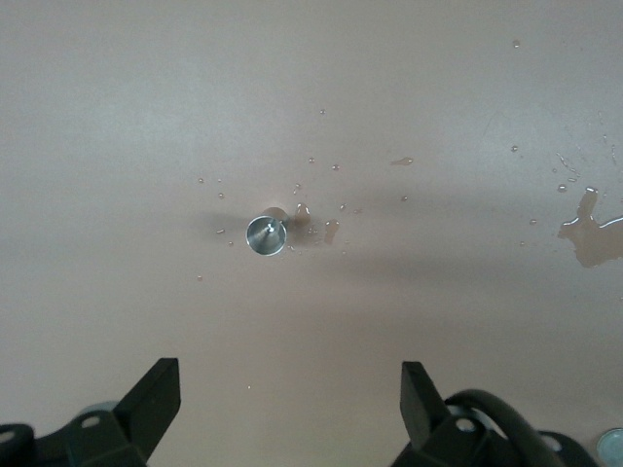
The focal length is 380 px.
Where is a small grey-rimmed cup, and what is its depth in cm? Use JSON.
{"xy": [264, 235], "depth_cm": 46.0}
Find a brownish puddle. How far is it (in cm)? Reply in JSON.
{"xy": [589, 233], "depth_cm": 57.7}
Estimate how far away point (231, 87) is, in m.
0.524
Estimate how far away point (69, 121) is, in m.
0.529
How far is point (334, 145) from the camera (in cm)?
54.3
